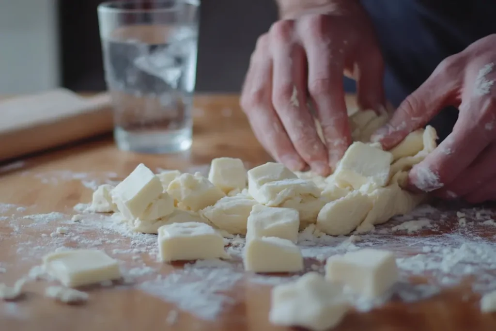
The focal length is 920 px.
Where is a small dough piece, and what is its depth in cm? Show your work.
Pixel: (81, 267)
Endpoints: (44, 265), (119, 269)
Size in pixels = sqrt((119 - 44)^2 + (269 - 265)^2) = 75 px
True size ≈ 3.4 cm
Distance from the camera = focal length * true size / size in pixels = 920 * 3.4 / 75 = 41.7 cm
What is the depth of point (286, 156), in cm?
52.6
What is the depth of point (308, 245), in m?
0.449
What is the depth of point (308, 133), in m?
0.511
